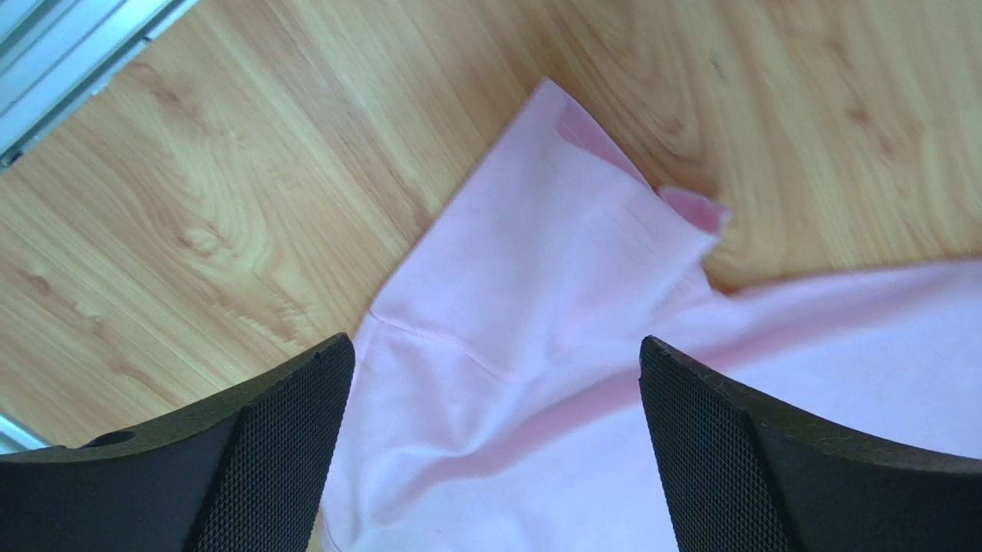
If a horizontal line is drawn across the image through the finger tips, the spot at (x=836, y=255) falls above it.
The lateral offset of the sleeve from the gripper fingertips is 0.026 m right.
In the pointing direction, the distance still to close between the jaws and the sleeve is 0.077 m.
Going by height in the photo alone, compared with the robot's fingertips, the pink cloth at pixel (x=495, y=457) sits lower.
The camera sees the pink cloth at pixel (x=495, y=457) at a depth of 0.294 m.
